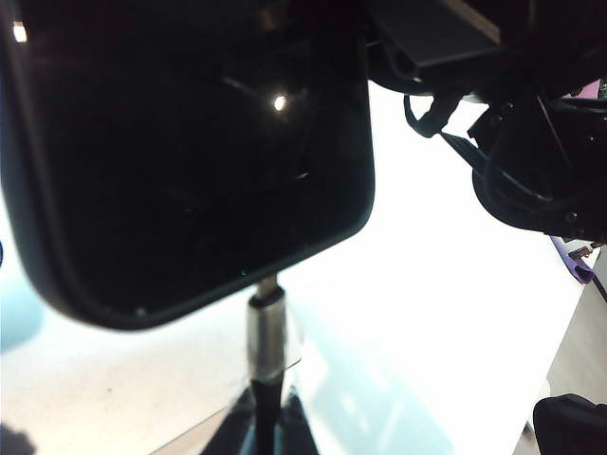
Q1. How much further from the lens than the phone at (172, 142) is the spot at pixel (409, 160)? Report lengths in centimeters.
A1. 57.5 cm

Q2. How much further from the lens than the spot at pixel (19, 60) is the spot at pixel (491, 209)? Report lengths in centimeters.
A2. 15.5 cm

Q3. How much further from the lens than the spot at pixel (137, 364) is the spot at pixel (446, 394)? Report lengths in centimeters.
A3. 19.9 cm

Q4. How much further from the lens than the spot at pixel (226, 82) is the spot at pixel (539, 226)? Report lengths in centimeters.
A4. 12.5 cm

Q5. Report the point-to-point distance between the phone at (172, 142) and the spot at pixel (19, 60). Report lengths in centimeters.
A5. 2.1 cm

